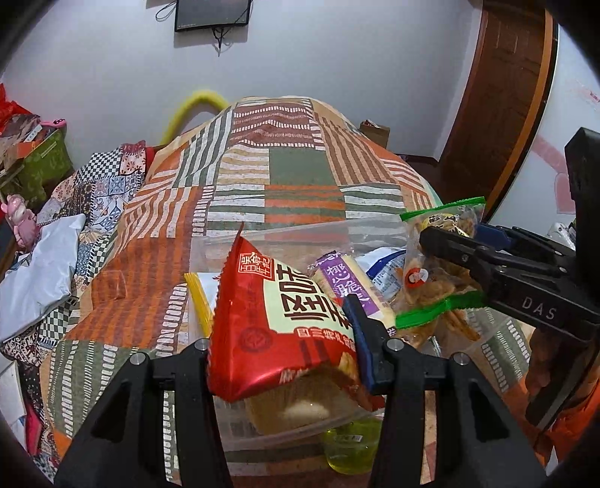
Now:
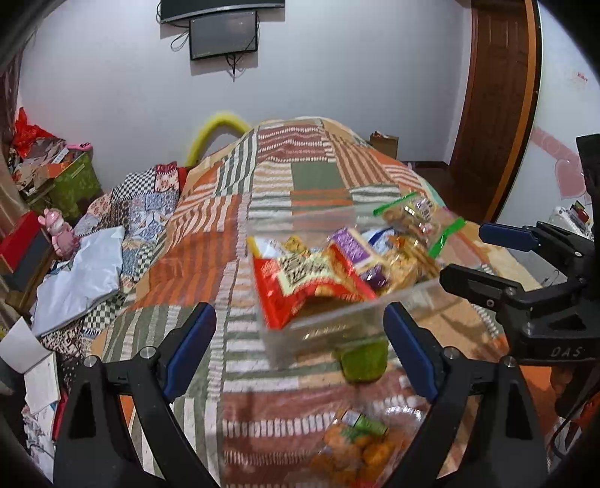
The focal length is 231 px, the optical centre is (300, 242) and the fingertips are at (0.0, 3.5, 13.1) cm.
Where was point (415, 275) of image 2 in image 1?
[433, 329]
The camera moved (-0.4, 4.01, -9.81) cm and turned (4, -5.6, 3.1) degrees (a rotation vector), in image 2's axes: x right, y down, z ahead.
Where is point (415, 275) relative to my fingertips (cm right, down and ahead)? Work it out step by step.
Match in image 1: (433, 329)
Lens distortion: too large to triangulate
Depth ≈ 23.9 cm
Right of the camera ≈ 13.1 cm
Down from the camera ≈ 3.8 cm
From the fingertips = (right, down, depth) − fingertips = (13.1, 3.8, 23.9) − (0.0, 3.5, 13.1) = (13.1, 0.3, 10.8) cm
Would the fingertips close on that exact spot? no
